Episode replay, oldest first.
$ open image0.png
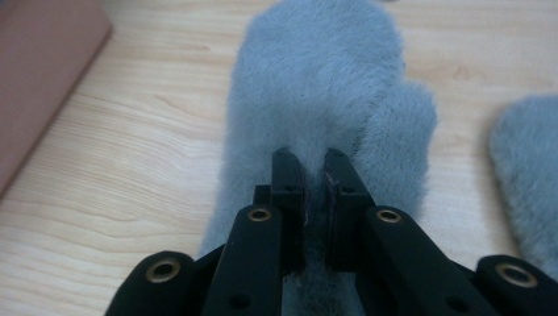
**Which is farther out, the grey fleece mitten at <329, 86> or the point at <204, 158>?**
The point at <204, 158>

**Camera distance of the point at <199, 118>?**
8.3 inches

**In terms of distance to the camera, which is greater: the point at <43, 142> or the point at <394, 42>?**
The point at <43, 142>

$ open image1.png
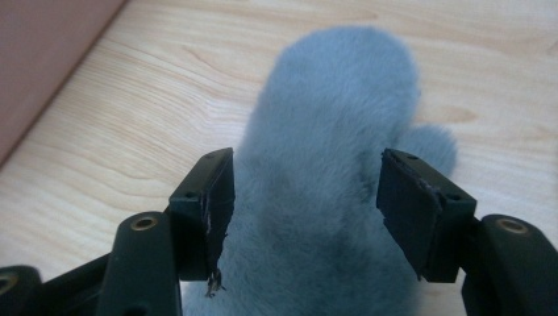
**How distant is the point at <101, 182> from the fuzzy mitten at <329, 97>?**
5.6 inches

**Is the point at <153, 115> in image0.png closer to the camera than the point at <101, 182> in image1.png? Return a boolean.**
False

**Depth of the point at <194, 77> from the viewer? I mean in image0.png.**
9.1 inches

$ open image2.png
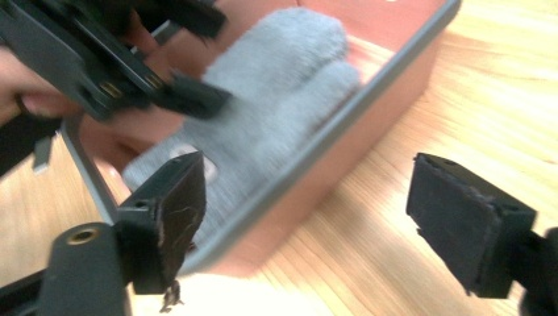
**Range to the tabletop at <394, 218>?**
7.9 inches

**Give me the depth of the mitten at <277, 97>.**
7.8 inches

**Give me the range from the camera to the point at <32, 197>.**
12.5 inches

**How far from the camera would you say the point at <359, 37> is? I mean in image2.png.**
11.3 inches

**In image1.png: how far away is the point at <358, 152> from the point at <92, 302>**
4.6 inches

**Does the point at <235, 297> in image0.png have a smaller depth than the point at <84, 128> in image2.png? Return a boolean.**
True

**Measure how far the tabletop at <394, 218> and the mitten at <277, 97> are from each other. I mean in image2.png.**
4.6 inches

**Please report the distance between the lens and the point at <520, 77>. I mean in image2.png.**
8.9 inches

